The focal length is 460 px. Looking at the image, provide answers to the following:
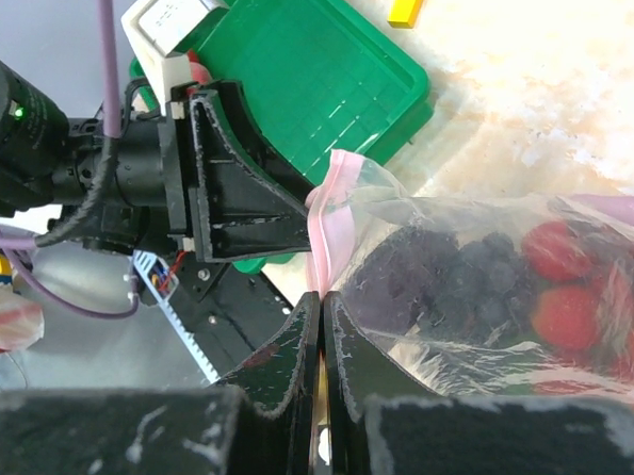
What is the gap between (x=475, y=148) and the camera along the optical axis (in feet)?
1.311

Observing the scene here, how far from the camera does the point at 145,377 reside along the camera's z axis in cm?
58.2

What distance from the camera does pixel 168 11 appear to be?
0.249 meters

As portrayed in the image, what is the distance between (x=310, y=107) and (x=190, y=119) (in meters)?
0.271

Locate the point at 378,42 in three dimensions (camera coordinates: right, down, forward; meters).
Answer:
(0.055, -0.172, 0.402)

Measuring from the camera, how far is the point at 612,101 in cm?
34.5

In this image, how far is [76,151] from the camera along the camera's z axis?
271 millimetres

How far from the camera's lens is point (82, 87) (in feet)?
2.364

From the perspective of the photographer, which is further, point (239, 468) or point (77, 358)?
point (77, 358)

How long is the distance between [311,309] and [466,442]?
0.095 metres

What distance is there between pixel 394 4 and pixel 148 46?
297mm

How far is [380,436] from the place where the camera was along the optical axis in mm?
32

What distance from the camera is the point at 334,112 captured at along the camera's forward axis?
49.1 centimetres

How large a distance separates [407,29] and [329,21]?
10.1 cm

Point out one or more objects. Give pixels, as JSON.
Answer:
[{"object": "zip-top bag", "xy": [545, 233]}]

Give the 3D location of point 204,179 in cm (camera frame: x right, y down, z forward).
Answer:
(-6.4, -3.3, 26.7)

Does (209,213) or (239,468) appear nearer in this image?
(239,468)

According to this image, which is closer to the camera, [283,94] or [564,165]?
[564,165]
